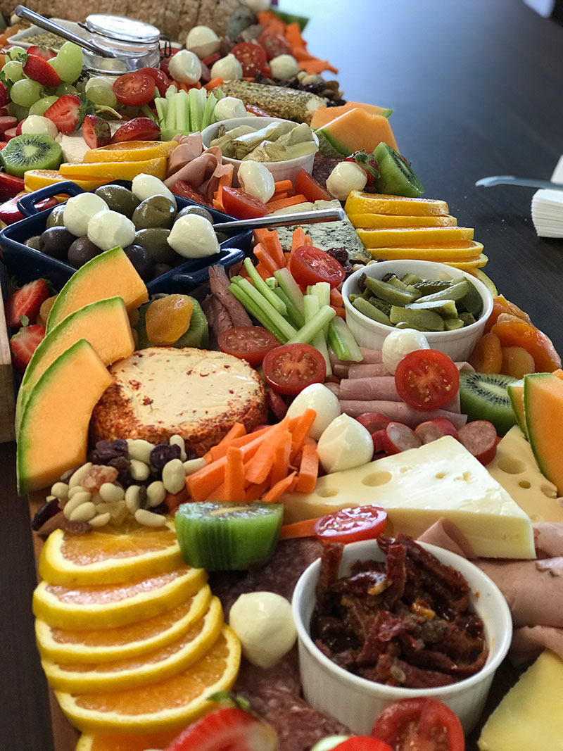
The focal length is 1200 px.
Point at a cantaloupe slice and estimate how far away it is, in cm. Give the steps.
Pixel: (58, 417)
Edge pixels: (25, 492), (90, 345)
Apparent size = √((90 − 25)² + (492 − 345)²) = 161 px
True size ≈ 7.6 cm
Depth = focal length × true size / apparent size = 1200 × 7.6 / 161 = 56.6 cm
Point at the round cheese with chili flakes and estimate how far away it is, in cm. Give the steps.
Pixel: (179, 398)
Edge pixels: (94, 407), (264, 390)
Apparent size = √((264 − 94)² + (407 − 390)²) = 171 px
True size ≈ 8.4 cm
Depth = focal length × true size / apparent size = 1200 × 8.4 / 171 = 58.9 cm
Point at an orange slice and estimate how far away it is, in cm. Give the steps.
Pixel: (159, 696)
Edge pixels: (75, 725), (238, 664)
Apparent size = √((238 − 75)² + (725 − 664)²) = 174 px
True size ≈ 6.6 cm
Depth = focal length × true size / apparent size = 1200 × 6.6 / 174 = 45.5 cm
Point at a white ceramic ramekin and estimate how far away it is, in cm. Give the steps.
Pixel: (378, 696)
Edge pixels: (300, 664), (511, 635)
Apparent size = √((511 − 300)² + (664 − 635)²) = 213 px
True size ≈ 8.1 cm
Depth = focal length × true size / apparent size = 1200 × 8.1 / 213 = 45.6 cm
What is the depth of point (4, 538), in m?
0.57
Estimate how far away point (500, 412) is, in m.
0.60
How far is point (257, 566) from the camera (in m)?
0.52
